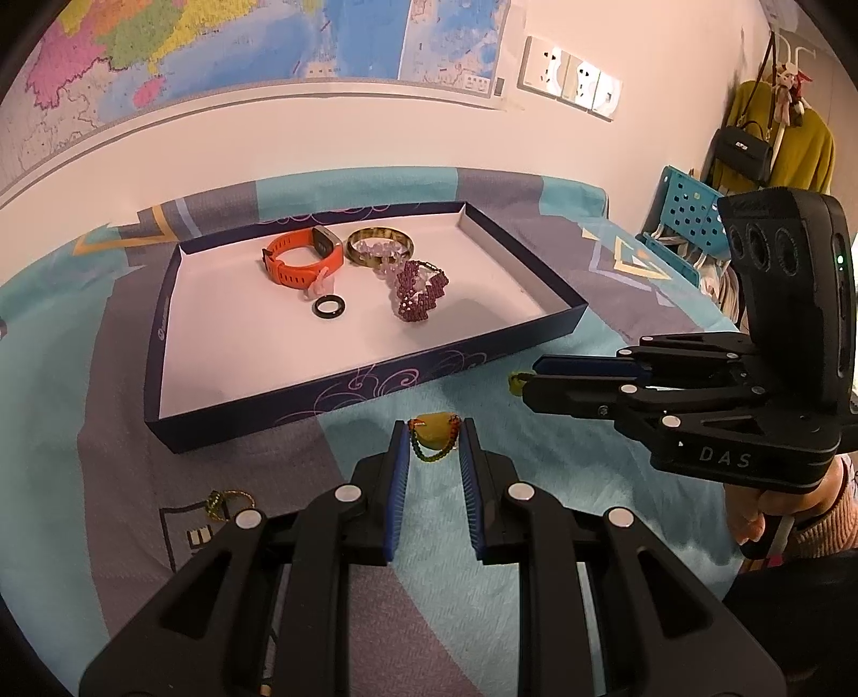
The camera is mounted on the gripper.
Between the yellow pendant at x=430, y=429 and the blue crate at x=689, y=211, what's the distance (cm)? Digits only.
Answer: 92.3
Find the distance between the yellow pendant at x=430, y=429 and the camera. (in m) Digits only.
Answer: 0.123
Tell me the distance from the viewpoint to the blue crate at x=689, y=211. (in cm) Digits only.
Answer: 61.5
